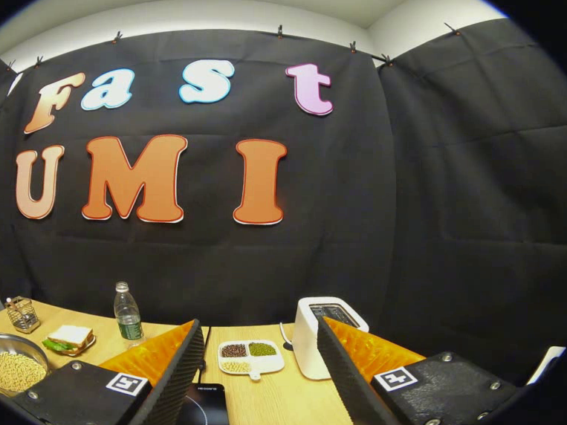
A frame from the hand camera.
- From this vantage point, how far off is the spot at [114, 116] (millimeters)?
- 620 millimeters.
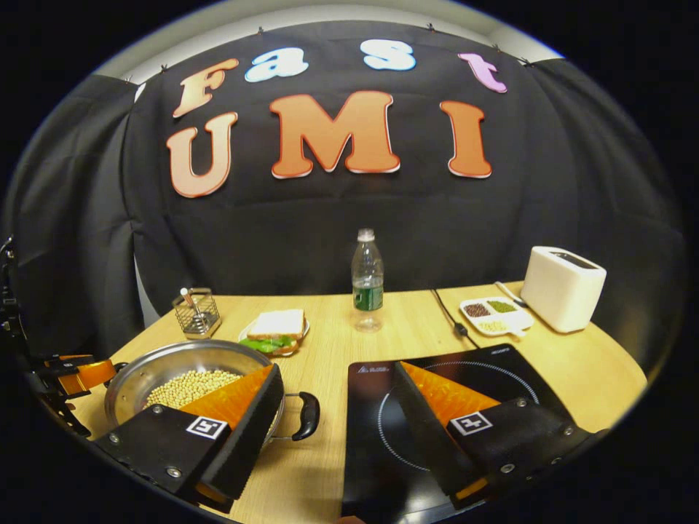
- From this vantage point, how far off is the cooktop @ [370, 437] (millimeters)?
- 185 millimeters.
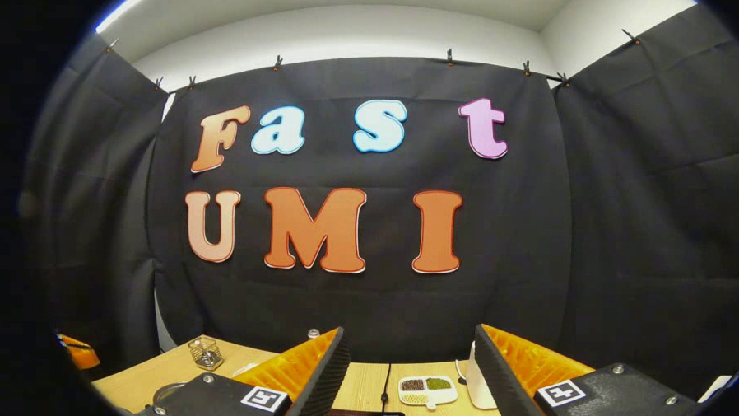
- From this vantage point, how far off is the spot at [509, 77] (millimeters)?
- 885 millimeters.
